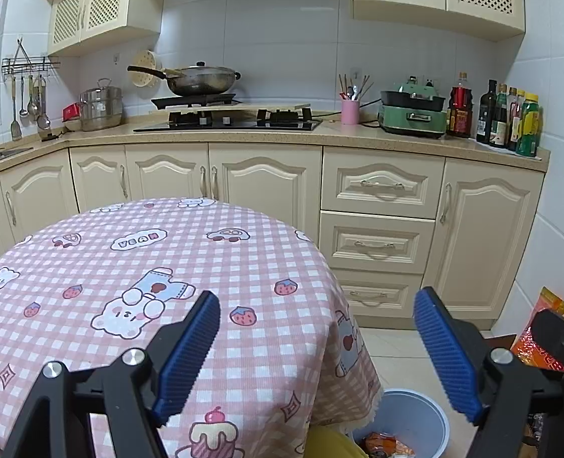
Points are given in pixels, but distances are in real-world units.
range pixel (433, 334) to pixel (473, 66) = 160 cm
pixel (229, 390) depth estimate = 22 cm
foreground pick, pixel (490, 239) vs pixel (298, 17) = Pixel (490, 239)
